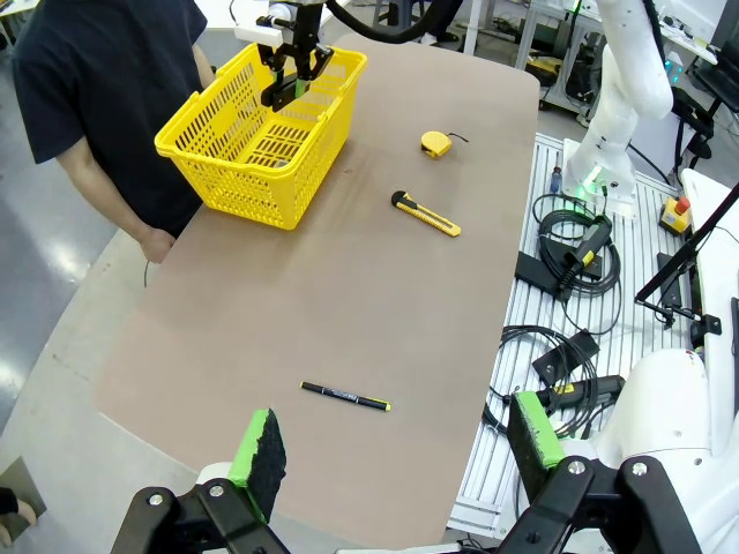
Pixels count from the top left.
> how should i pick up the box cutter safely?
make sure the blade is fully retracted, then grip it by the middle of the handle.
> Between the spot at pixel (x=438, y=534) and the spot at (x=577, y=300), what's the distance? (in centimeters) Digits only.
58.5
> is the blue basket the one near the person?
the basket there is yellow, not blue.
> Which is closer to where the photo was taken from, the spot at pixel (x=5, y=277) or the spot at pixel (x=297, y=429)?
spot at pixel (x=297, y=429)
> Estimate the distance from the camera to the spot at pixel (x=21, y=281). (in centimeters) Digits only.
170.0
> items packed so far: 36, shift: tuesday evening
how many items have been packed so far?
36 items have been packed so far.
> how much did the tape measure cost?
can't tell that from the photo.
